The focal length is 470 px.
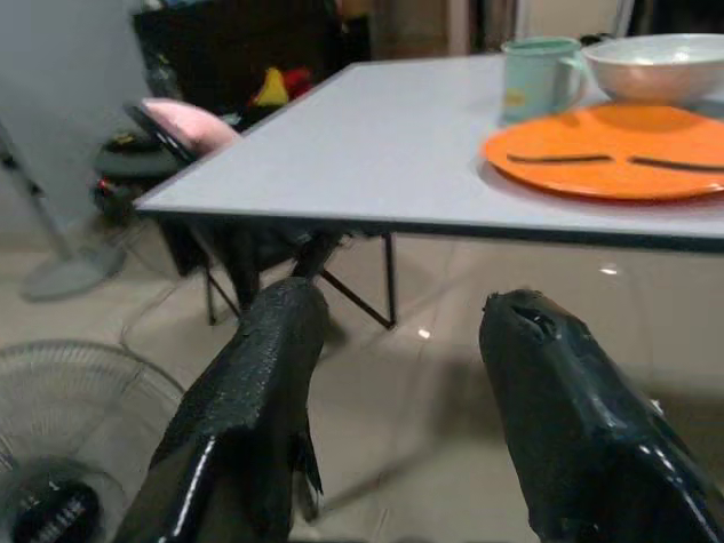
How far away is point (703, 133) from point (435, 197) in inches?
10.13

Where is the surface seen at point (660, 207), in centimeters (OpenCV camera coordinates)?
(22.9, -4.9, 35.6)

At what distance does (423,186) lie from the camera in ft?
1.478

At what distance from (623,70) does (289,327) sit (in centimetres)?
52.8

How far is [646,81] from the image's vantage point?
0.465 meters

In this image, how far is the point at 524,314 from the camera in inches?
3.17

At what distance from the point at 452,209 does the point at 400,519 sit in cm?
68.9

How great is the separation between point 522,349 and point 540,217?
1.063ft

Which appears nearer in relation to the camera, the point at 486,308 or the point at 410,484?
the point at 486,308

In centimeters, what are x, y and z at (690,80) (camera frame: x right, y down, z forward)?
(32.0, -18.6, 45.3)

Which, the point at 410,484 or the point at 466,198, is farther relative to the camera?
the point at 410,484

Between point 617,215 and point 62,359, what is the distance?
2.347ft

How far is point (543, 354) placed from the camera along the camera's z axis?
71 mm

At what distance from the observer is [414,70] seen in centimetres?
86.7

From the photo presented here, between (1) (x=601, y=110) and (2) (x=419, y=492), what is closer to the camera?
(1) (x=601, y=110)

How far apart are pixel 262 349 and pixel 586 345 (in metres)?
0.048

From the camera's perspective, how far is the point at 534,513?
75 millimetres

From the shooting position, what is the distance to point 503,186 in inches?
16.87

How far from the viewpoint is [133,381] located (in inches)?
28.42

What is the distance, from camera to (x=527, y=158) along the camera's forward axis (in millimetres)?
435

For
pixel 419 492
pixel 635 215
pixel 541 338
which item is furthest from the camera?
pixel 419 492

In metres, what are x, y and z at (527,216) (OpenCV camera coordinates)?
(0.135, -0.045, 0.379)

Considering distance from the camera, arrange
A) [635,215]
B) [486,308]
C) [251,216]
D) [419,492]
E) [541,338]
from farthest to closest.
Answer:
[419,492] → [251,216] → [635,215] → [486,308] → [541,338]
